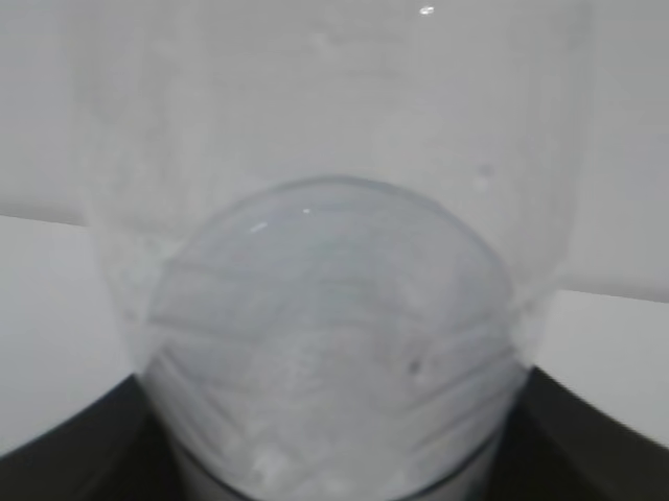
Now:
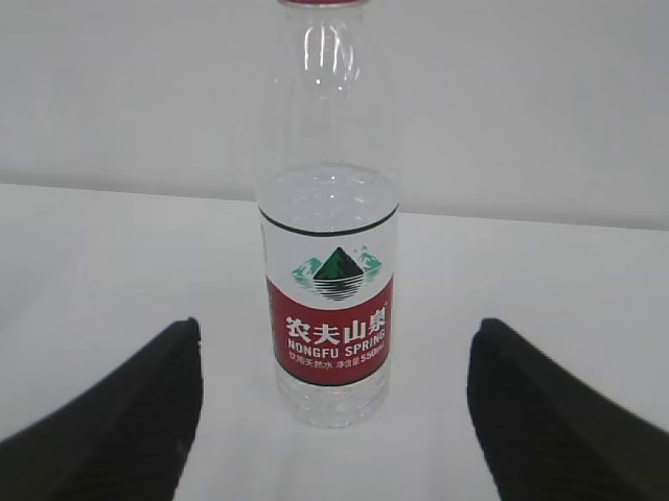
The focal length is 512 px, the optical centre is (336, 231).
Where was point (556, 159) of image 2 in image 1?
[576, 218]
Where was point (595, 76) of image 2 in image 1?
[632, 128]
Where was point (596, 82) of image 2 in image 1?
[633, 135]
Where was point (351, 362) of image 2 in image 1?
out of view
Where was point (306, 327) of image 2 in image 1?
out of view
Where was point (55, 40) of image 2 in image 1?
out of view
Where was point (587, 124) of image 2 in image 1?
[617, 182]
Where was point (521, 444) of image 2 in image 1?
on the gripper
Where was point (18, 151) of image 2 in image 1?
out of view
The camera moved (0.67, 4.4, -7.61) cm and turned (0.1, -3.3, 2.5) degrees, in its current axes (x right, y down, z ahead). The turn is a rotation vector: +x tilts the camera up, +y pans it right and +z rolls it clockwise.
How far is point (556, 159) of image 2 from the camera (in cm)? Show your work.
In image 1: (576, 218)
Lens distortion: small
Without the rotation = (576, 218) rotated by (-0.1, 3.3, -2.5) degrees = (612, 207)
Shift in x = 612 - 556 = 56 px
Pixels from centre = 612 - 336 = 276 px
Depth = (focal length × move right - pixels from centre × move ahead) / shift = (512 × 0.67 - 276 × (-7.61)) / 56 = (343.04 - (-2100.36)) / 56 = 2443.4 / 56 = 43.6 cm
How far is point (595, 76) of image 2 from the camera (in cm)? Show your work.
In image 1: (632, 128)
Lens distortion: small
Without the rotation = (632, 128) rotated by (-0.1, 3.3, -2.5) degrees = (668, 111)
Shift in x = 668 - 595 = 73 px
Pixels from centre = 668 - 336 = 332 px
Depth = (focal length × move right - pixels from centre × move ahead) / shift = (512 × 0.67 - 332 × (-7.61)) / 73 = (343.04 - (-2526.52)) / 73 = 2869.56 / 73 = 39.3 cm
